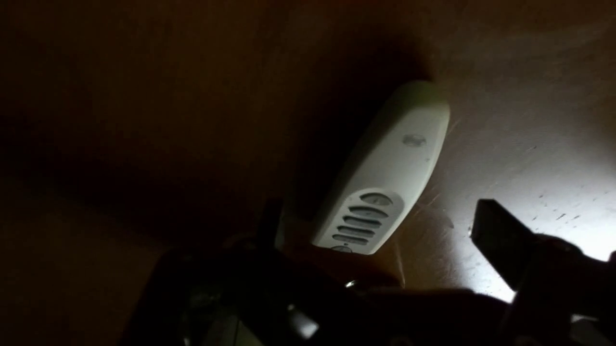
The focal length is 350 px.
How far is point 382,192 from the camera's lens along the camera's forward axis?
0.709ft

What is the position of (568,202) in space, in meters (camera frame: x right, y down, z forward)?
(0.183, 0.019, 0.250)

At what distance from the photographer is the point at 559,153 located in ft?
0.72

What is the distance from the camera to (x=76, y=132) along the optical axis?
21.6 cm

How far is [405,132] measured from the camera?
0.19m

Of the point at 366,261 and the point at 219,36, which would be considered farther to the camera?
the point at 366,261

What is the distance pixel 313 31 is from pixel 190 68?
0.07 metres

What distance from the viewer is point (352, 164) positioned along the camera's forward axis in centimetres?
21.0

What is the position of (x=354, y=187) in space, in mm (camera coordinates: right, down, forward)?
(27, 8, 214)

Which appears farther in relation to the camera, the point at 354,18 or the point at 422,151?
the point at 422,151

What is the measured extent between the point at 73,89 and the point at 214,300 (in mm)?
155

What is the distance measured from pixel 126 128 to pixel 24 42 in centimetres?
6.1

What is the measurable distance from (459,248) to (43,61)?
1.016 feet

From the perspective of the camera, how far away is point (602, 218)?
26.2 centimetres

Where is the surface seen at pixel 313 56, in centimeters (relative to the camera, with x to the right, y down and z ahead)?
(0.2, -6.0, 17.9)

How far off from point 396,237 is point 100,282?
279 mm

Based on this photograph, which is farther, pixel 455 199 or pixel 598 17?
pixel 455 199

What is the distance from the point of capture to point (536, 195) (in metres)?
0.25

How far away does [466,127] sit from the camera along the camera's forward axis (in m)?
0.21

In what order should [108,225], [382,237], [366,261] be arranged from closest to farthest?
1. [382,237]
2. [108,225]
3. [366,261]

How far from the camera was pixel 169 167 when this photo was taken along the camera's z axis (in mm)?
234

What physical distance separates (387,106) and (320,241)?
0.377 feet

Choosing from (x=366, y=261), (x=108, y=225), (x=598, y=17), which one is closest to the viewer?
(x=598, y=17)
